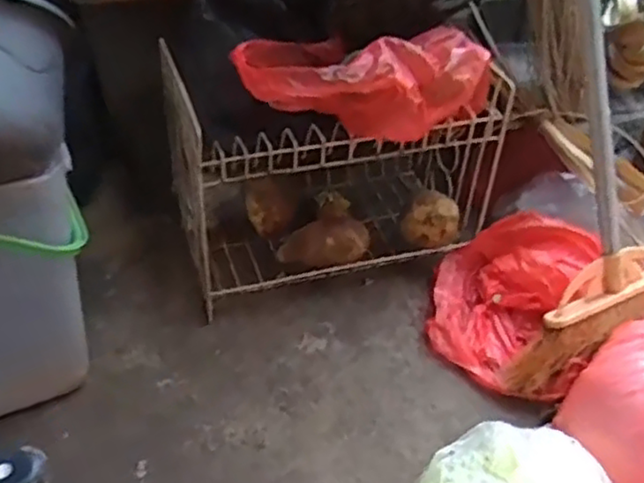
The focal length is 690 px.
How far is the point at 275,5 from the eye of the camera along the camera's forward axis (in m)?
0.836

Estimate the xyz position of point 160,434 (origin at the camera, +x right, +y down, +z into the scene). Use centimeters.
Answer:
(-19.6, 23.3, 84.1)

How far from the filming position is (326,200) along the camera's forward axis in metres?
1.136

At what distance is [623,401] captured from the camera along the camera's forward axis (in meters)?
0.751

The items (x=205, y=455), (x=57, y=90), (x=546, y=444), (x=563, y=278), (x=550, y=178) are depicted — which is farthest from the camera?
(x=550, y=178)

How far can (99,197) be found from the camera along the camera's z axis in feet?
3.800

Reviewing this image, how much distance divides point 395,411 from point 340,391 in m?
0.077

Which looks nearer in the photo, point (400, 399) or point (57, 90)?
point (57, 90)

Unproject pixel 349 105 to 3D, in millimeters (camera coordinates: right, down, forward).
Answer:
(33, -161, 820)

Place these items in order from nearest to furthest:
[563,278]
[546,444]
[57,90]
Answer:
[57,90] → [546,444] → [563,278]

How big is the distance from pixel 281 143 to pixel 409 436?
39.0 centimetres

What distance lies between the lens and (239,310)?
3.223 ft

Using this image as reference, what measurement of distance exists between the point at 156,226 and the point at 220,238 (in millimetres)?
126

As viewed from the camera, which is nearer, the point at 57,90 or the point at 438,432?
the point at 57,90

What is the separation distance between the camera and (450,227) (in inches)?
39.11

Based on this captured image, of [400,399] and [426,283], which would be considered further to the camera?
[426,283]

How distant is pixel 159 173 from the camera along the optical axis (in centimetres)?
110.3

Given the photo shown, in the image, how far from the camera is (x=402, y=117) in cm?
80.4

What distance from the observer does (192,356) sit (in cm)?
91.8

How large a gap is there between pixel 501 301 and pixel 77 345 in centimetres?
56.4

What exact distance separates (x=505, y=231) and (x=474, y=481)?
1.382 ft

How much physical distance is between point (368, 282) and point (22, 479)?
77.2 cm

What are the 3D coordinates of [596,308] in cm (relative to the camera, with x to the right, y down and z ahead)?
(34.2, 8.4, 85.9)
